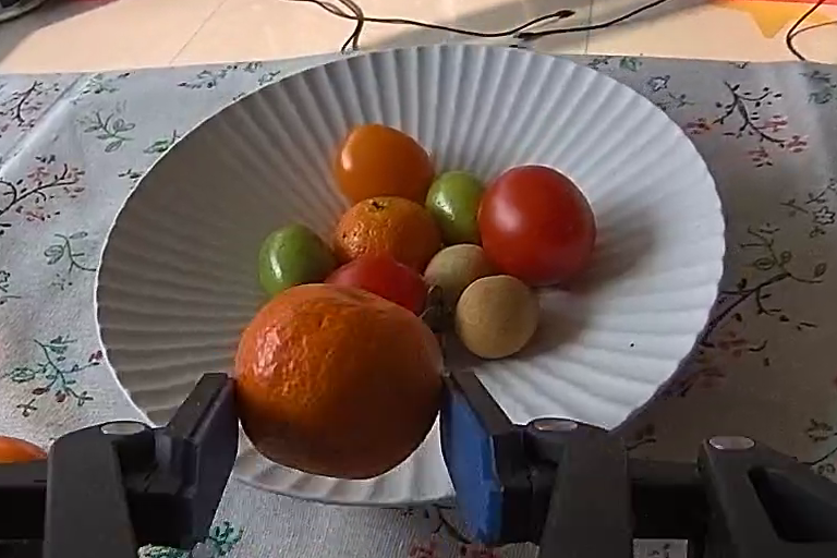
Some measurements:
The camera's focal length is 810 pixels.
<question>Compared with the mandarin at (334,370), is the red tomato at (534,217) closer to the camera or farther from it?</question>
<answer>Farther.</answer>
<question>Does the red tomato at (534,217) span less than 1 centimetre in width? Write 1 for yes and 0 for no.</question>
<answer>0</answer>
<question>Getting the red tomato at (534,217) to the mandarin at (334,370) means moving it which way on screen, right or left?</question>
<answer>Left.</answer>
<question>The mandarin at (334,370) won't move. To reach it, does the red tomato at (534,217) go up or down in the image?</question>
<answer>Down.</answer>
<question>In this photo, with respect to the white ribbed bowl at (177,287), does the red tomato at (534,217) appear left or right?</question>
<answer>Right.</answer>
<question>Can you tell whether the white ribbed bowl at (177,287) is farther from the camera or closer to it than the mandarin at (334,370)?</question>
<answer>Farther.</answer>
